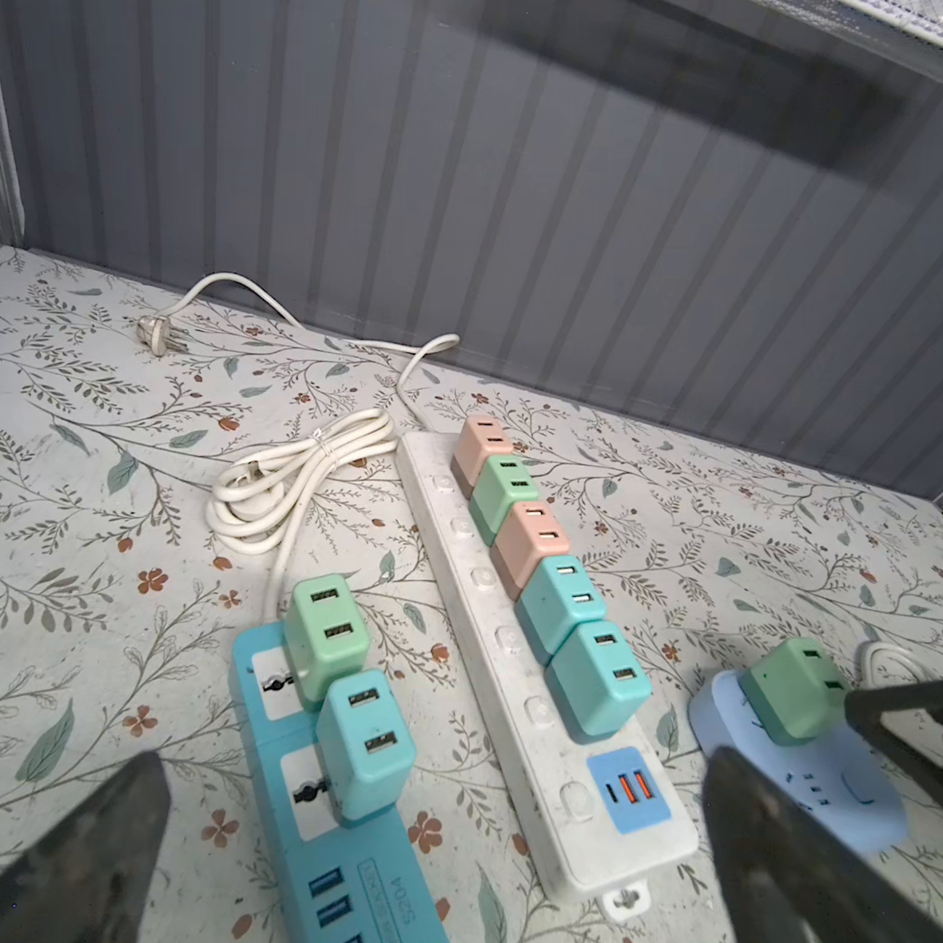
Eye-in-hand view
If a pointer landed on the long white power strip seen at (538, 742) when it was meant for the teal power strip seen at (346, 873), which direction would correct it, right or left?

left

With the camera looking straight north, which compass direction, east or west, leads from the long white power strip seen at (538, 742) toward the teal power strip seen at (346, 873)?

west

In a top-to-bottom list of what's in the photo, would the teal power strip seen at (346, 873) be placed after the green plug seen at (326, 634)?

yes

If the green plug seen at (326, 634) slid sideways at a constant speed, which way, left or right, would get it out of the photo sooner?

left

